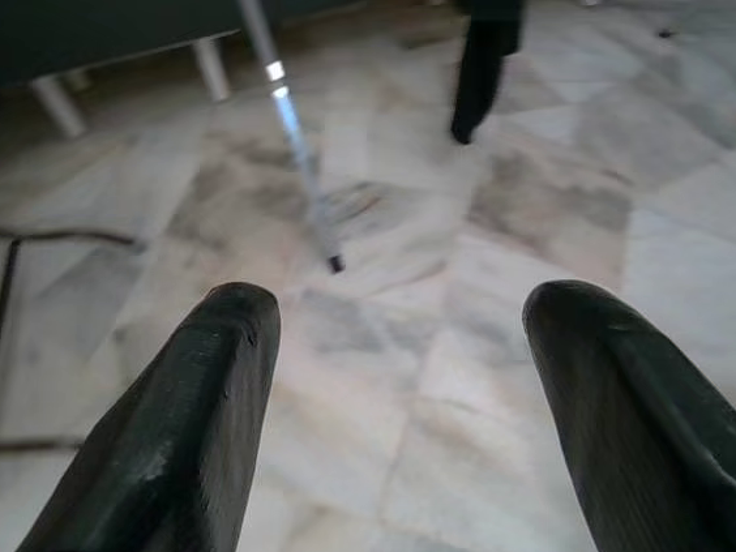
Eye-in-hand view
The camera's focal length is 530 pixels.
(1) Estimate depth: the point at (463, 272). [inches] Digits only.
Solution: 39.3
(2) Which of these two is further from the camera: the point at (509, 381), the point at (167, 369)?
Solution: point at (509, 381)
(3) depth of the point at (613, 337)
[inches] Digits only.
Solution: 2.9
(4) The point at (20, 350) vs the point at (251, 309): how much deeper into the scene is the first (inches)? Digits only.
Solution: 35.2
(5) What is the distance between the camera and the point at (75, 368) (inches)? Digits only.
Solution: 37.1
